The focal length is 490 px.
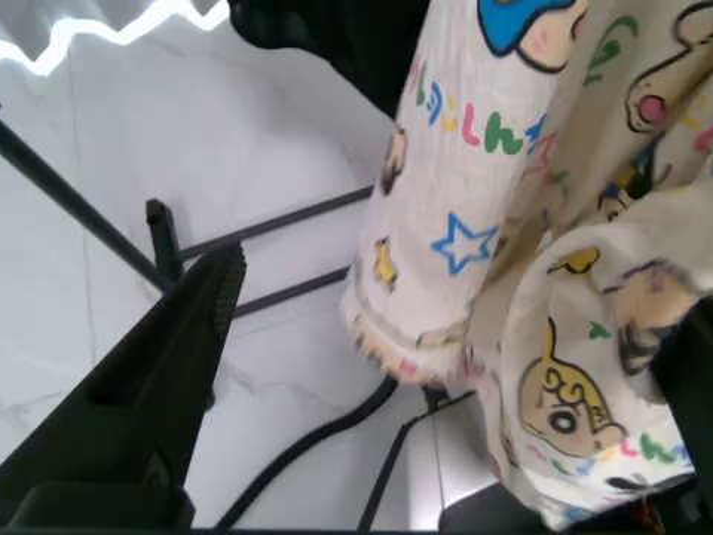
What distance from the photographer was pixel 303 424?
0.744 meters

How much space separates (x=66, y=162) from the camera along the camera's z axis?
960 mm

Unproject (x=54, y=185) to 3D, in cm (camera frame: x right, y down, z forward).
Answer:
(-33.3, -9.1, 55.1)

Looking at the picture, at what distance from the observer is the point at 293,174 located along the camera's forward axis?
0.954 metres

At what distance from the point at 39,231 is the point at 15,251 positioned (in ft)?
0.168

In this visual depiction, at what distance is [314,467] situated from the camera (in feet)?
2.331

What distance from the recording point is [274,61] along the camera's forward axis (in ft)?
3.354

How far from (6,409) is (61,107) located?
1.923ft

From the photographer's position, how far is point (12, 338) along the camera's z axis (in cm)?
82.1

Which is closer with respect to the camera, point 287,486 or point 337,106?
point 287,486

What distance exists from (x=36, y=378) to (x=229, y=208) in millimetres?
417

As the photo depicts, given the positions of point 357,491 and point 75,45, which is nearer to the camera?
point 357,491

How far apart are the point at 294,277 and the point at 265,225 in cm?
12.0

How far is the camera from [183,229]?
91.6cm

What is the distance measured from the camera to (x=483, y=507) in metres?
0.473

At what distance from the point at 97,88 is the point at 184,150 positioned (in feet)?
0.756

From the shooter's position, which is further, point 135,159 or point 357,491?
point 135,159

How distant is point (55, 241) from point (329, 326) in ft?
1.676

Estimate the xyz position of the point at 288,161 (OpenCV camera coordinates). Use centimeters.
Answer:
(-13.2, -20.9, 96.4)

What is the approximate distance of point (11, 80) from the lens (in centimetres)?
102.6

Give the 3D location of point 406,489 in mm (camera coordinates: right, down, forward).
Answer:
(51, 229, 491)
